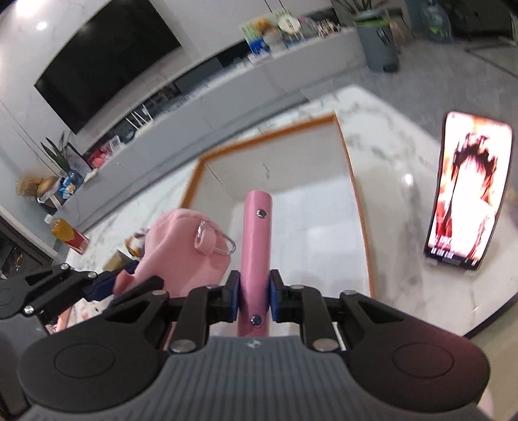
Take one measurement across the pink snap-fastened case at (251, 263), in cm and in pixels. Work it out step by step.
Actual size: about 1.5 cm
Endpoints: (241, 263), (269, 264)
Size in the image = sqrt((269 - 241)^2 + (264 - 263)^2) = 28 px
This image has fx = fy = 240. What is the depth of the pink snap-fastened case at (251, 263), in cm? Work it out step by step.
Depth = focal length * actual size / size in the image = 240 * 1.5 / 28 = 12.9 cm
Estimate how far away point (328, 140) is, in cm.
31.5
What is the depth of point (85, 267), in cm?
57.8
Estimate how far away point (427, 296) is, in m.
0.235
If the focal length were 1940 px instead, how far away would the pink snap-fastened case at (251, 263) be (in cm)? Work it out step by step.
Depth = focal length * actual size / size in the image = 1940 * 1.5 / 28 = 103.9 cm
